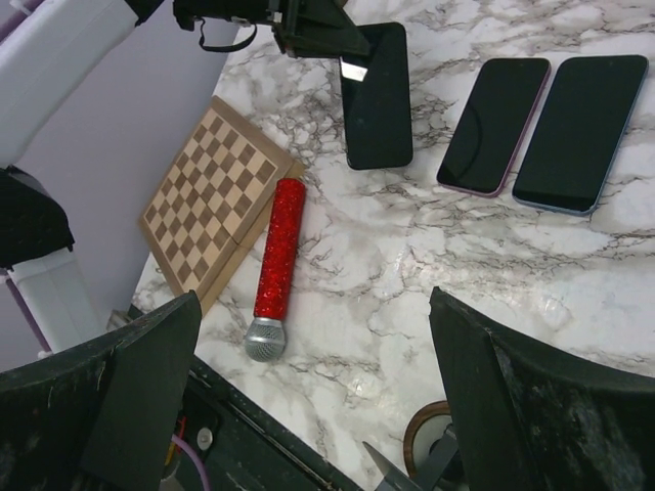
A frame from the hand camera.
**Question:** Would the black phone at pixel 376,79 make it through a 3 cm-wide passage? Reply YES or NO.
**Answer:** NO.

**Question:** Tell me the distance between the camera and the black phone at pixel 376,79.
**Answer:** 41.7 cm.

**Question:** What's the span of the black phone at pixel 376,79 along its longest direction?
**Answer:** 14.6 cm.

